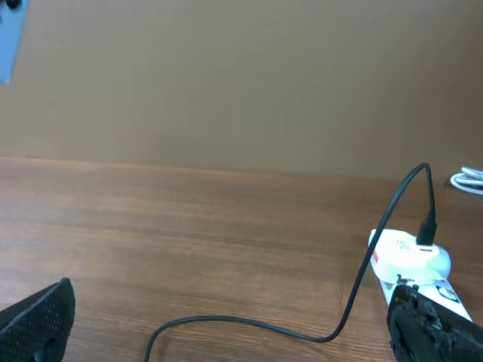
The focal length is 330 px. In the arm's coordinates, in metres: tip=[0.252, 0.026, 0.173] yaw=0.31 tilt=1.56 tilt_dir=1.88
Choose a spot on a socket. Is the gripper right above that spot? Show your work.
Socket: at (412, 262)
Spot straight below the gripper: below the image
Offset right in the image ~ 0.176 m
Offset up in the image ~ 0.183 m
Image right, in the arm's axes = (cos(yaw), sin(yaw)) = (cos(0.31), sin(0.31)) = (0.952, 0.305)
Image up, in the arm's axes = (-sin(yaw), cos(yaw)) = (-0.305, 0.952)
Move = offset right * image right + offset up * image up = 0.176 * (0.952, 0.305) + 0.183 * (-0.305, 0.952) = (0.112, 0.228) m
Goal = tip + move = (0.252, 0.026) + (0.112, 0.228) = (0.364, 0.254) m
Length of the move = sqrt(0.112**2 + 0.228**2) = 0.254 m
Lined up (within 0.02 m)? 0.254 >= 0.02, so no
